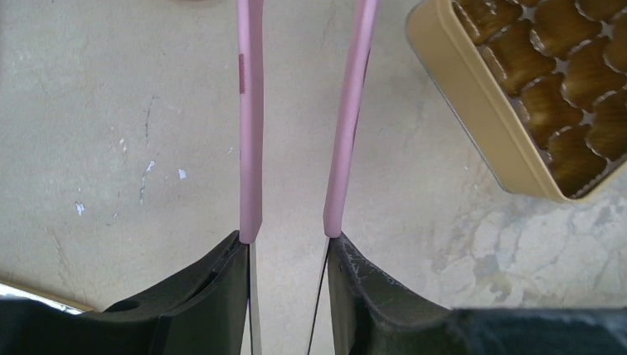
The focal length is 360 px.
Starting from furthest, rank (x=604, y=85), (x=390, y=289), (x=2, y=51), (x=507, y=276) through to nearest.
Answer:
(x=507, y=276) > (x=604, y=85) > (x=2, y=51) > (x=390, y=289)

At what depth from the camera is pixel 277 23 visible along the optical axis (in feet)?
0.84

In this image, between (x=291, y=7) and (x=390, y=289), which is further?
(x=291, y=7)

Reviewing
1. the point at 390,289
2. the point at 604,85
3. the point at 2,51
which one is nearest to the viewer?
the point at 390,289

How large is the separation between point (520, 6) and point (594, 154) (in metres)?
0.12

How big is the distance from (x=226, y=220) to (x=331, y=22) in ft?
0.54

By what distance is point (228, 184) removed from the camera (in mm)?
258

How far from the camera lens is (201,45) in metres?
0.25

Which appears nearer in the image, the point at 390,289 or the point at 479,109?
the point at 390,289

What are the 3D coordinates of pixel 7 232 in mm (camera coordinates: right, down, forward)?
(-203, 37, 231)

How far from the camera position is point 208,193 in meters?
0.26

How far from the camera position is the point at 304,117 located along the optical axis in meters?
0.27

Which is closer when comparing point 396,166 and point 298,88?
point 298,88

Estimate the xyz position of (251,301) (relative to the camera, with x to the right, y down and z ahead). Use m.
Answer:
(-0.047, 0.094, 0.269)

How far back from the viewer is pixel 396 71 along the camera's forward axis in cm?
27.7

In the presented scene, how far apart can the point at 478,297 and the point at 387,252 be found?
0.10 m

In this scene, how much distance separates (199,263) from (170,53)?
0.19m

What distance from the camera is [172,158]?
248mm

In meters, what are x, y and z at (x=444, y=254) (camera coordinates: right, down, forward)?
(0.109, 0.064, 0.299)

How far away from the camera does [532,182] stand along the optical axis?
264 millimetres

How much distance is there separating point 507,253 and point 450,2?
215mm

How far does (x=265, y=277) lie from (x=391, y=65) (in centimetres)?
18.9

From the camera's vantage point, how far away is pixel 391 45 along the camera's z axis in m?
0.27
